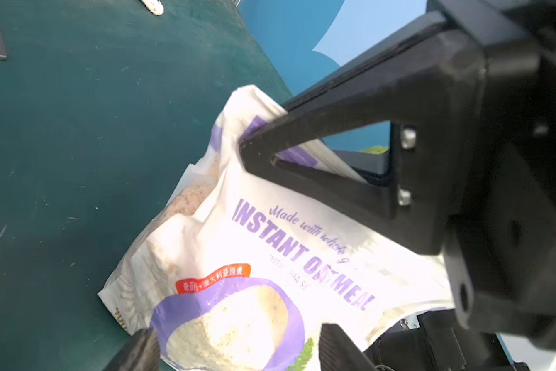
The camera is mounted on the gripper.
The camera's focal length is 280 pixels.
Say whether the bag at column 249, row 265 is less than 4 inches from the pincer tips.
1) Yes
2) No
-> 1)
